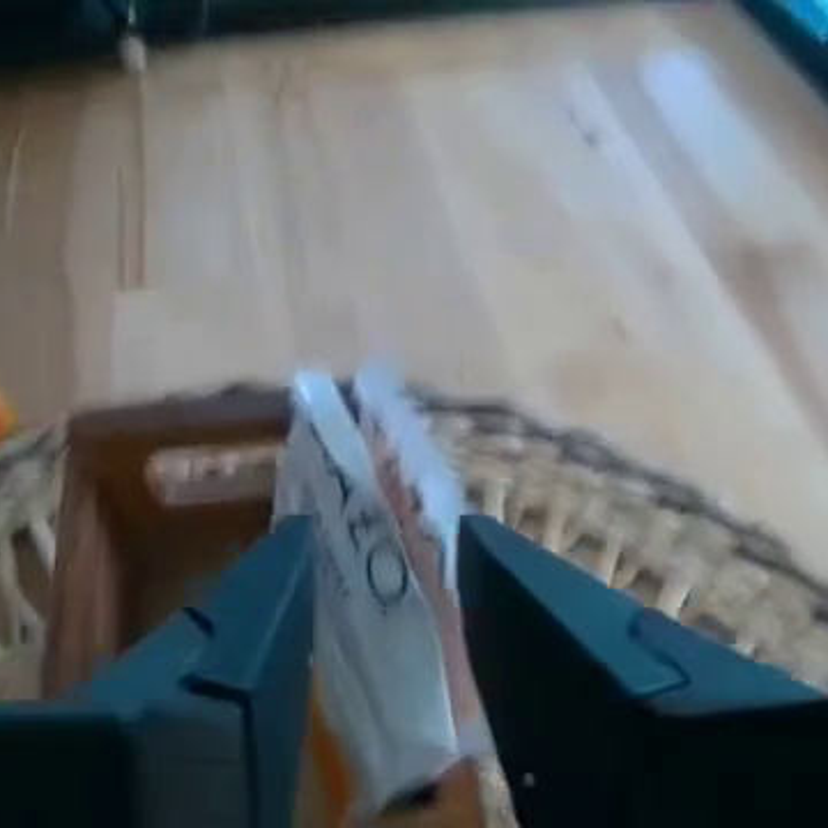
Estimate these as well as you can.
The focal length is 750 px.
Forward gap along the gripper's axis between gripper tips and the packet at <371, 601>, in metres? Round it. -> Estimated 0.01 metres.
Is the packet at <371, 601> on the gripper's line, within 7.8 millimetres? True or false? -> false
